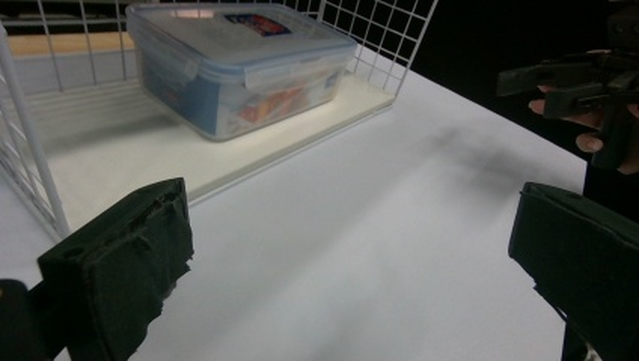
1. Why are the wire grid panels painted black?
They aren't; they're white.
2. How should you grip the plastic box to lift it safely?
Hold opposite sides of its body, not the lid.
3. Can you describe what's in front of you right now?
I'm looking at a white tabletop with my two dark, worn gripper fingers in the foreground. Towards the back left, a clear lidded plastic box sits on a white board with white wire grid panels around it. At the right edge, a hand is partly visible beside some dark gripper-like hardware.
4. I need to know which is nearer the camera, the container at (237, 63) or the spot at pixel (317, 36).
The container at (237, 63).
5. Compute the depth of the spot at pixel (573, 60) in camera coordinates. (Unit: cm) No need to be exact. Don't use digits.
Thirty-three centimetres.
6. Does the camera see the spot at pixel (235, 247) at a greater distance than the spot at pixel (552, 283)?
Yes.
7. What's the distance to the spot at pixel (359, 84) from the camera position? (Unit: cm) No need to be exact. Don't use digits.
Forty-four centimetres.
